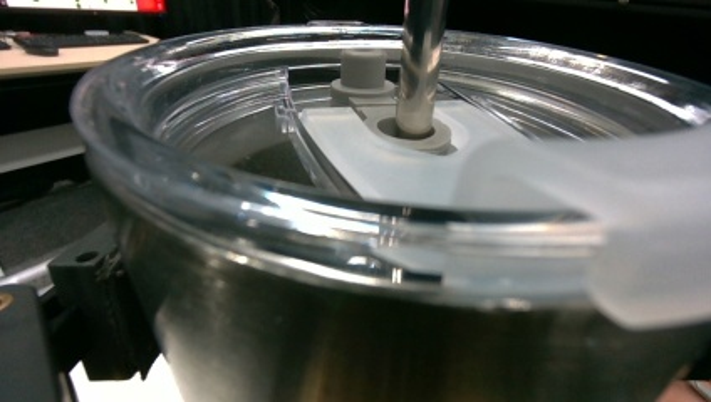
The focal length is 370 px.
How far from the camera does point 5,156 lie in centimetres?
146.5

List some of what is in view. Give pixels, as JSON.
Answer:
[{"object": "small grey plug", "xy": [364, 71]}, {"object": "white slider", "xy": [369, 159]}, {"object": "metal straw", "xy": [420, 57]}]

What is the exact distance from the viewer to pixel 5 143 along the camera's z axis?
1.471 metres

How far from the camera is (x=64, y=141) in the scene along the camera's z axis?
1.603 m
